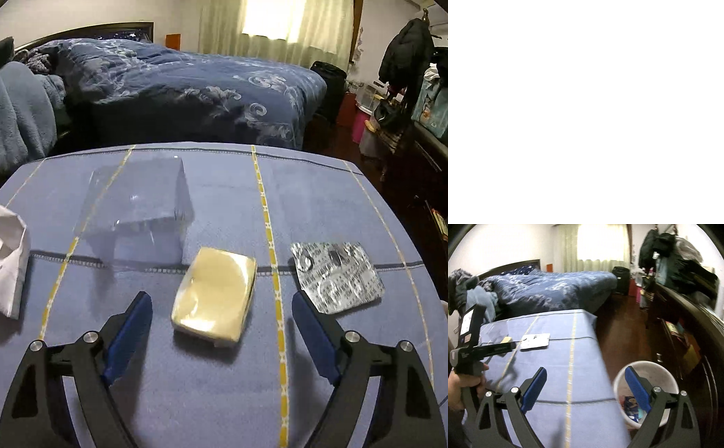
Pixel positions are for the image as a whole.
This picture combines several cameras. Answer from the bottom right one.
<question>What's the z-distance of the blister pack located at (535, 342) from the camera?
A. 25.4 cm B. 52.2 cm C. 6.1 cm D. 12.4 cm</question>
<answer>A.</answer>
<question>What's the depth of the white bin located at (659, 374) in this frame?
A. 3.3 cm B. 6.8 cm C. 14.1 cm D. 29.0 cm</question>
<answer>D.</answer>
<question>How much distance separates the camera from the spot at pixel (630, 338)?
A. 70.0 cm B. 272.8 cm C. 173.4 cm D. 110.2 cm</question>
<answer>D.</answer>
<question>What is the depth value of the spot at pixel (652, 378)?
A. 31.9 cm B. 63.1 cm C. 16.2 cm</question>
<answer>A.</answer>
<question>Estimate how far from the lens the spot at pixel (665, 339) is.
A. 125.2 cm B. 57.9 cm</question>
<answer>B.</answer>
